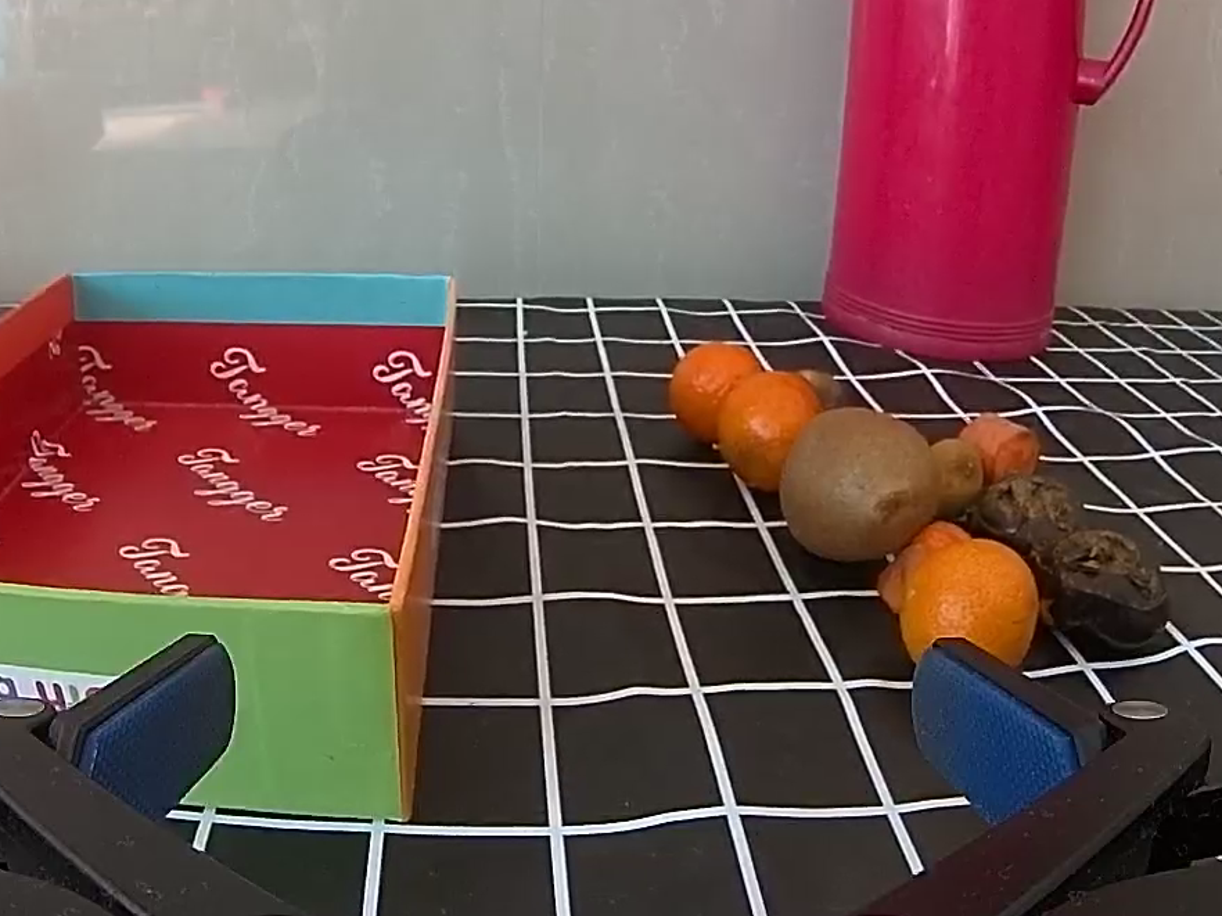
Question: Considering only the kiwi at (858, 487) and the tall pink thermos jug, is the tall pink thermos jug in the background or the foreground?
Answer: the background

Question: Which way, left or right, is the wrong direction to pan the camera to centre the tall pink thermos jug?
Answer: left

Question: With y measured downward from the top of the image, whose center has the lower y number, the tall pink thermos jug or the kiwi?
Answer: the tall pink thermos jug

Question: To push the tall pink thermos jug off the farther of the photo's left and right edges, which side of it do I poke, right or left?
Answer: right

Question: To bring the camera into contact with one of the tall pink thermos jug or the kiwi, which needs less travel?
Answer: the kiwi

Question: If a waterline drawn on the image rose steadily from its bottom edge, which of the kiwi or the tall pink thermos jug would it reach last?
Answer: the tall pink thermos jug

